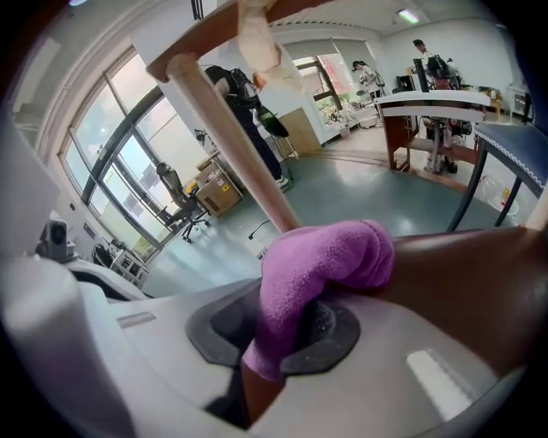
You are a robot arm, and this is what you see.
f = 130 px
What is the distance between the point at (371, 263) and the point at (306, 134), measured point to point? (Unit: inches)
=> 110.3in
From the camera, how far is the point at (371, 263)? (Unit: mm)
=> 71mm
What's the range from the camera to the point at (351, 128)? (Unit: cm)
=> 247.0cm
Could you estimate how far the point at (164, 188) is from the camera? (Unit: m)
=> 2.196m
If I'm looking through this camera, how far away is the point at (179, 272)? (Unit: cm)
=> 122.3cm
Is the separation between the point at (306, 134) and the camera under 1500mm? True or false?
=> false
